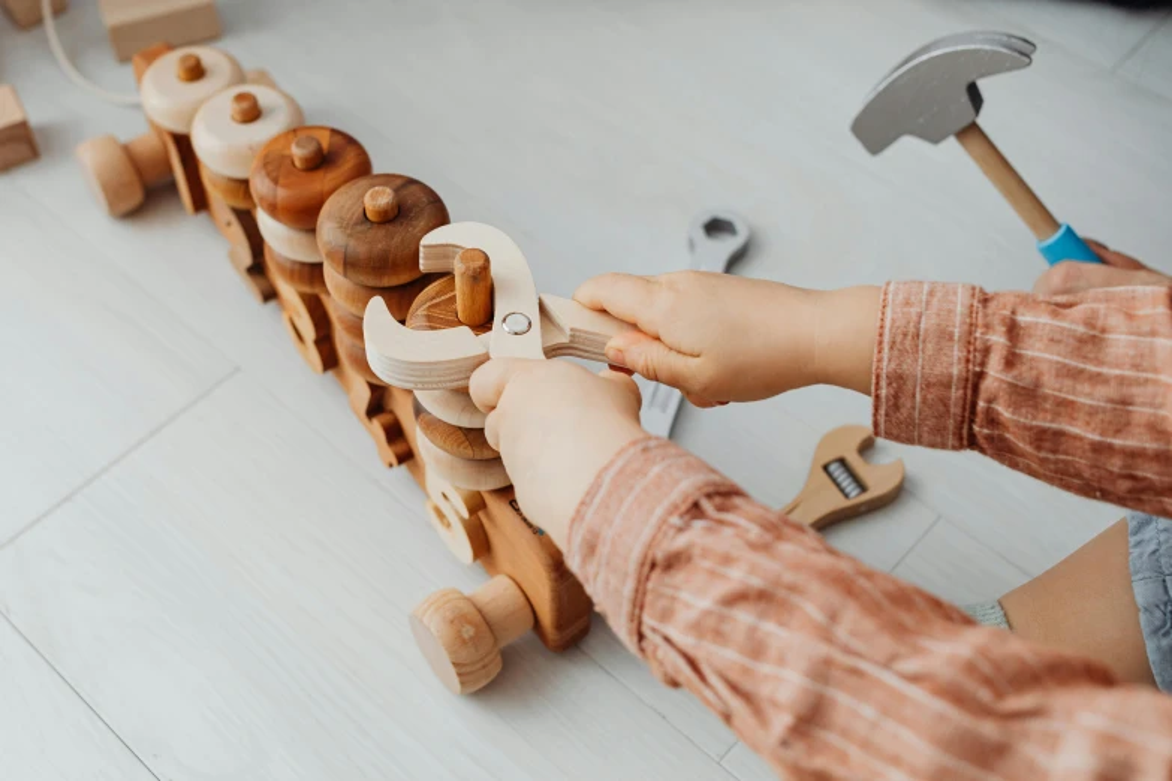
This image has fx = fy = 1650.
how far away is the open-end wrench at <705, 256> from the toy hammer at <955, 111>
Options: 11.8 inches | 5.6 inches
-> 5.6 inches
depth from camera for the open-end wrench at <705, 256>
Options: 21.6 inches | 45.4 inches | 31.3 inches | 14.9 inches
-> 31.3 inches
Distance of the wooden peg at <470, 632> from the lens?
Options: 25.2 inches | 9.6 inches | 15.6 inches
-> 25.2 inches
